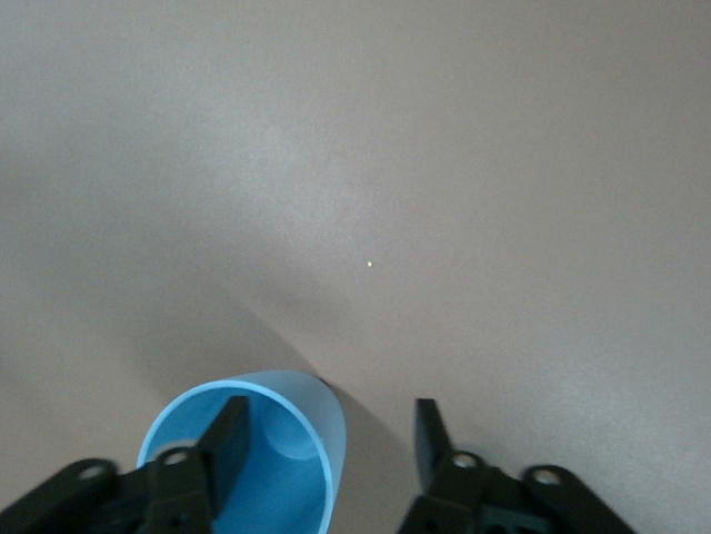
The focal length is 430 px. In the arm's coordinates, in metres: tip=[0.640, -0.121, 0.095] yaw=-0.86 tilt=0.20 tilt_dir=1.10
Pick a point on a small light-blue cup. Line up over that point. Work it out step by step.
Small light-blue cup: pixel (272, 473)
Spot straight below the gripper: (356, 388)
Offset right in the image ≈ -0.049 m
Offset up in the image ≈ -0.046 m
Image right, in the arm's axes = (cos(yaw), sin(yaw)) = (cos(-0.86), sin(-0.86)) = (0.652, -0.758)
Image up, in the arm's axes = (-sin(yaw), cos(yaw)) = (0.758, 0.652)
Move = offset right × image right + offset up × image up = -0.049 × (0.652, -0.758) + (-0.046) × (0.758, 0.652) = (-0.067, 0.007) m
New position = tip + move = (0.640, -0.121) + (-0.067, 0.007) = (0.573, -0.114) m
Distance to move = √((-0.067)² + 0.007²) = 0.067 m
Lined up before the move (within 0.02 m)? 0.067 ≥ 0.02, so no
